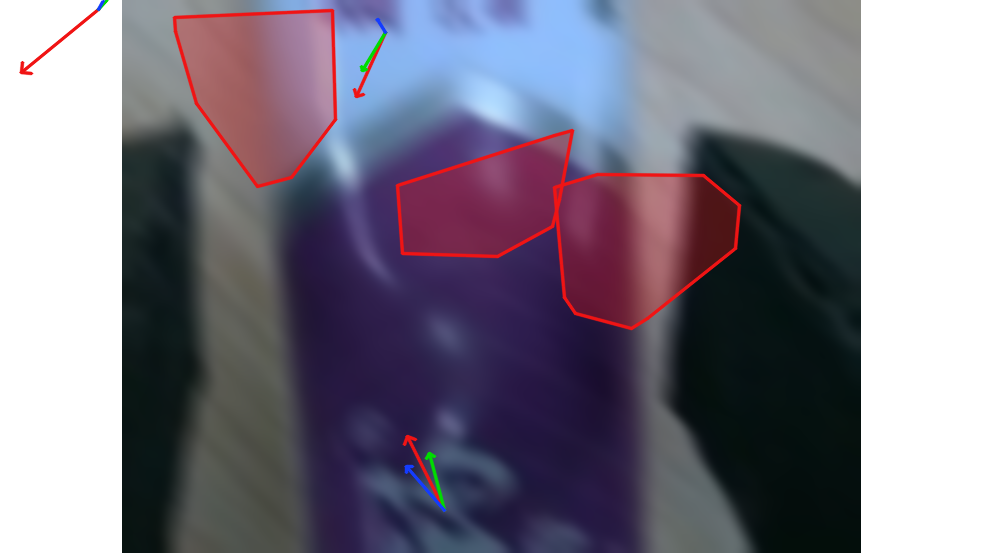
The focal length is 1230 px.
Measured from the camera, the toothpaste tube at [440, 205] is 0.111 m away.
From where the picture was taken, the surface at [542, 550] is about 0.111 m away.
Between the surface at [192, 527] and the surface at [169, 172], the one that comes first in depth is the surface at [169, 172].
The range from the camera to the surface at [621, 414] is 0.116 m.
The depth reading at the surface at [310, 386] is 0.112 m.
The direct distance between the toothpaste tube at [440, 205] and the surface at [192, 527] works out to 0.046 m.
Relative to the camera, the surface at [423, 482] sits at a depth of 0.109 m.
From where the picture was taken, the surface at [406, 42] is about 0.112 m away.
